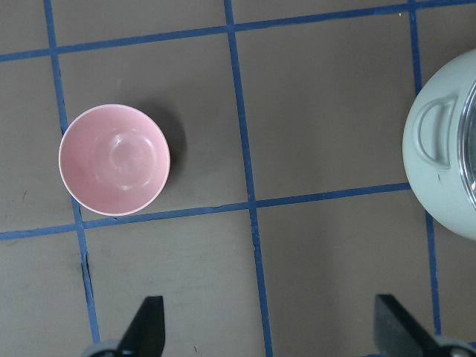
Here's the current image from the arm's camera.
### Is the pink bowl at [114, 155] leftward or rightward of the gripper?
left

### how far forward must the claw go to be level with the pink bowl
approximately 31.0 cm

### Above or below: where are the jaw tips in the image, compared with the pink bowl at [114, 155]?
below

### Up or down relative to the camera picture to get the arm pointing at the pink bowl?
up

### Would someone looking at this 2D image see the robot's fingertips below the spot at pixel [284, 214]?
yes

